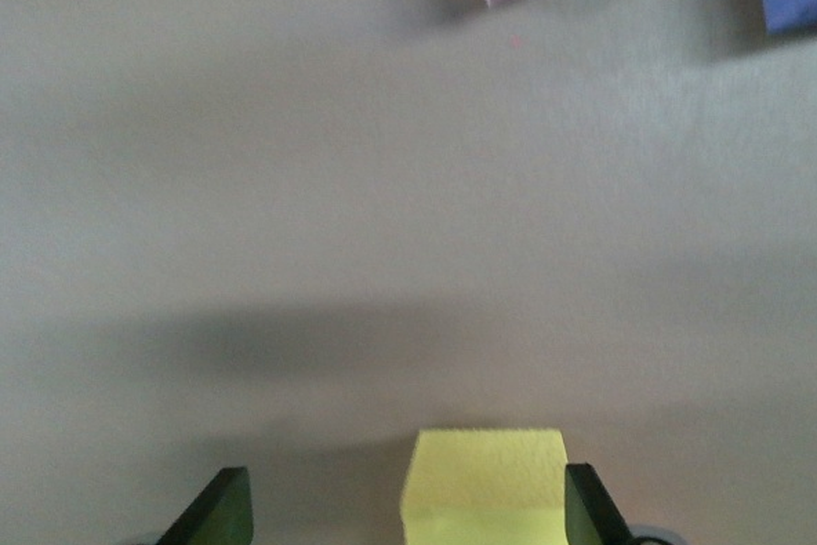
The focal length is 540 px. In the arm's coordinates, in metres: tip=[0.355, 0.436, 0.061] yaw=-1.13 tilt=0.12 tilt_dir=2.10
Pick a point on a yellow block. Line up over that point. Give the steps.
Yellow block: pixel (485, 519)
Spot straight below the gripper: (436, 399)
Error right in the picture ≈ 0.023 m
Error up in the picture ≈ -0.017 m
Picture right, in the arm's axes = (cos(yaw), sin(yaw)) = (cos(-1.13), sin(-1.13)) = (0.427, -0.904)
Picture up, in the arm's axes = (-sin(yaw), cos(yaw)) = (0.904, 0.427)
Move = error right × picture right + error up × picture up = 0.023 × (0.427, -0.904) + (-0.017) × (0.904, 0.427) = (-0.006, -0.028) m
Target = tip + move = (0.355, 0.436) + (-0.006, -0.028) = (0.349, 0.408) m
Distance to move = √((-0.006)² + (-0.028)²) = 0.029 m
Already lined up (within 0.02 m)? 0.029 ≥ 0.02, so no
